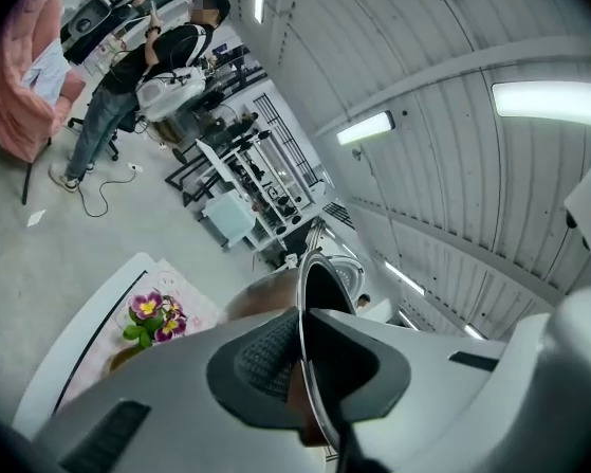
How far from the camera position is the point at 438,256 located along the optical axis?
2.193 meters

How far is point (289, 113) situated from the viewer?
11.110 ft

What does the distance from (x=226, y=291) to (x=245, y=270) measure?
0.836 meters

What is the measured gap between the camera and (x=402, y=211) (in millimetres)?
2536

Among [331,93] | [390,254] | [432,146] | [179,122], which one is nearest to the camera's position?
[432,146]

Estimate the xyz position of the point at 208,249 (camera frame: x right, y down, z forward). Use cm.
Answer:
(-117.5, 17.7, 204.1)

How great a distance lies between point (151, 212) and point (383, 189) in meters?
3.452

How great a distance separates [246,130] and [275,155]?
0.833 metres

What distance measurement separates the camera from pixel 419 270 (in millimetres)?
2957

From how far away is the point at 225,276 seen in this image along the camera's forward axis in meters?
2.048

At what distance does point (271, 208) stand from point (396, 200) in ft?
8.412

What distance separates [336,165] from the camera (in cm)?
365.2

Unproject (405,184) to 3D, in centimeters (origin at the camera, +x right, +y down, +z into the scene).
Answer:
(166.7, -78.2, 208.0)

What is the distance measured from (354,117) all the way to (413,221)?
6.187 feet

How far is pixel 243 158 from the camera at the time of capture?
3017 millimetres

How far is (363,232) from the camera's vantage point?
13.888 ft

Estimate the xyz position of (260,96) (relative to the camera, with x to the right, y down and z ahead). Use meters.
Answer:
(-0.850, -3.300, 3.033)

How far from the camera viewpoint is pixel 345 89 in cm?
173.4

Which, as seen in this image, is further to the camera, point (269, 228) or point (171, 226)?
point (269, 228)

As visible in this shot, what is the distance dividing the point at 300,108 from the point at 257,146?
1388 mm

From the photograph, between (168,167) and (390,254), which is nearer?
(168,167)

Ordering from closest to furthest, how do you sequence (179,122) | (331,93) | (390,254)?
1. (331,93)
2. (179,122)
3. (390,254)

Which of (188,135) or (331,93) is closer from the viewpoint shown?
(331,93)
